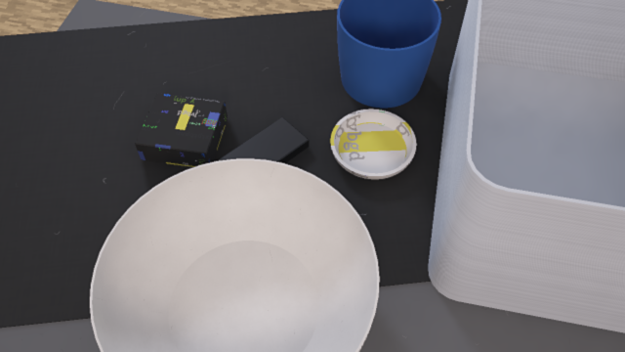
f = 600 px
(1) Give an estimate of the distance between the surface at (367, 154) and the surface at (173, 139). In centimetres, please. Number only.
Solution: 16.4
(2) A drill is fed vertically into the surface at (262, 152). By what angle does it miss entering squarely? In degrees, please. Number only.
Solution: 0
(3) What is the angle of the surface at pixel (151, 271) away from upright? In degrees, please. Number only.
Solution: 50
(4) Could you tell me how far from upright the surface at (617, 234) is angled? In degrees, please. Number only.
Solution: 0
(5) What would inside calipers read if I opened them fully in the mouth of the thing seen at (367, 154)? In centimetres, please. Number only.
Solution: 6.7
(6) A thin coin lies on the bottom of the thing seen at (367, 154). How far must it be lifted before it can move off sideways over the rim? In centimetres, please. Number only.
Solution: 1.0
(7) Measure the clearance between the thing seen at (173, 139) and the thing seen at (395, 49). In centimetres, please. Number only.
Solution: 10.9
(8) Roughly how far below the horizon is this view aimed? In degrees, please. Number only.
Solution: 55
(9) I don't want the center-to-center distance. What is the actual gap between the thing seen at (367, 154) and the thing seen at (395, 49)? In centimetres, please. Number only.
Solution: 1.2
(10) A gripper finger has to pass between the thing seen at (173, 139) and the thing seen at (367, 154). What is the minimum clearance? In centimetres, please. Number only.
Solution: 9.7
